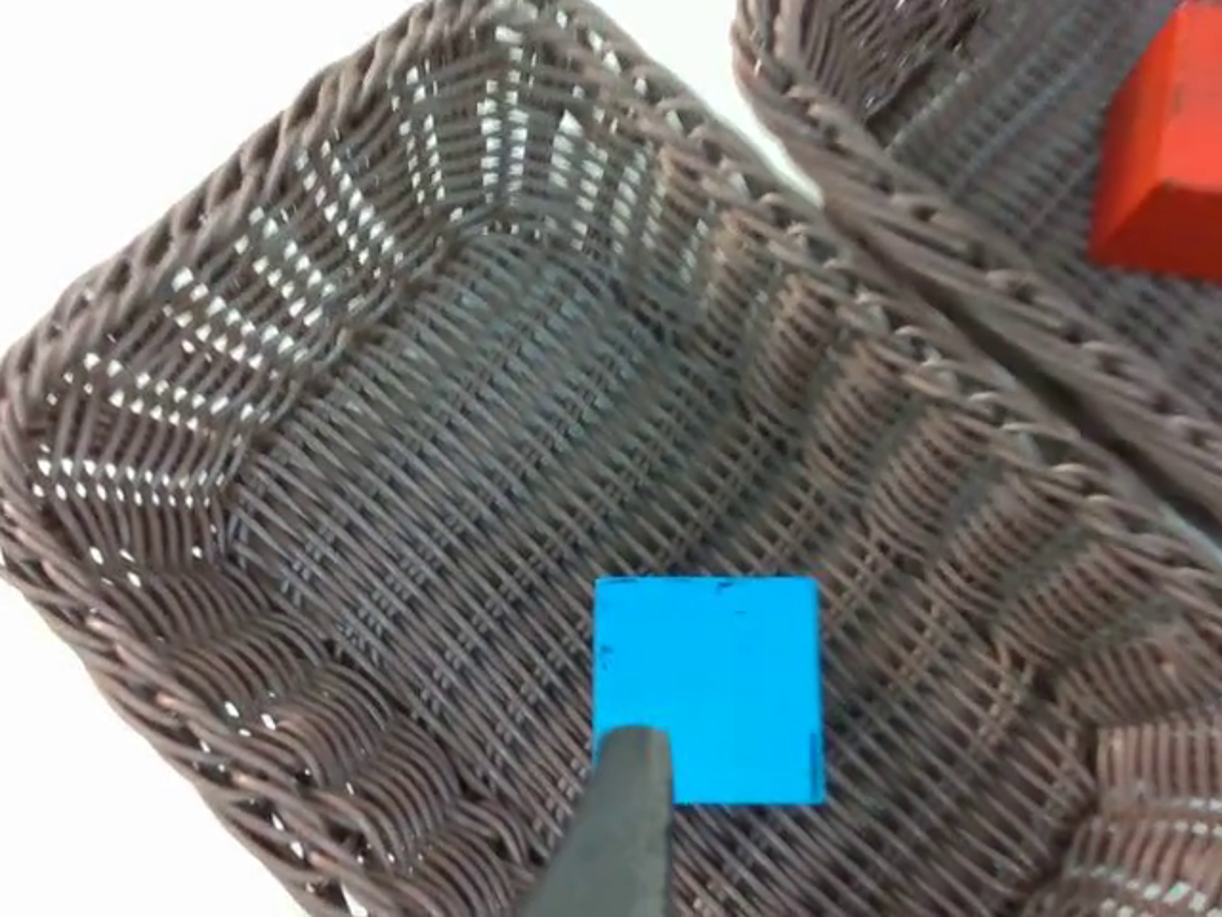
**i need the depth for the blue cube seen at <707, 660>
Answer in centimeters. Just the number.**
25.6

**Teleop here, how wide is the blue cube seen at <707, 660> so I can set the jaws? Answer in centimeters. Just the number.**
4.9

